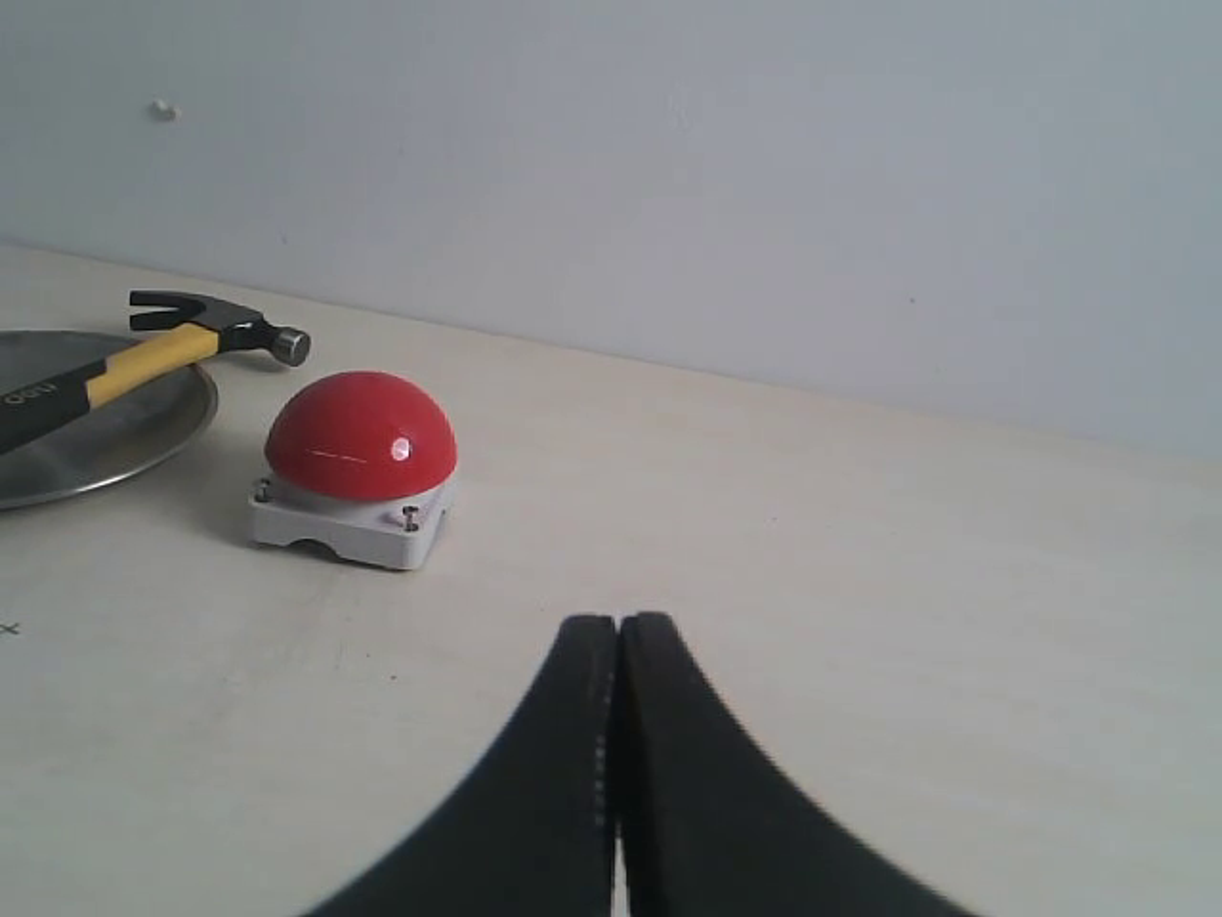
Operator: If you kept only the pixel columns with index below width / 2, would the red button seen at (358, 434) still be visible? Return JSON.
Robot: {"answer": "yes"}
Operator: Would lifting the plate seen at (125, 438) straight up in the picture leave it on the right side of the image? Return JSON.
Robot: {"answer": "no"}
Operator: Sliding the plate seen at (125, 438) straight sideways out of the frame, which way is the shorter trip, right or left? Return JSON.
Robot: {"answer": "left"}
